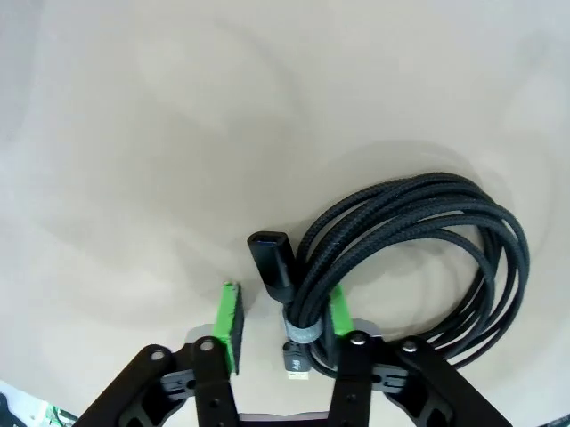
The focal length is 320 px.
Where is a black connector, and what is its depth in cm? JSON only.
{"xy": [270, 246], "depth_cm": 12.9}
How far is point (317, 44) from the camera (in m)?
0.105
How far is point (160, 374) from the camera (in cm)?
9.0
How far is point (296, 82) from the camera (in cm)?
11.1
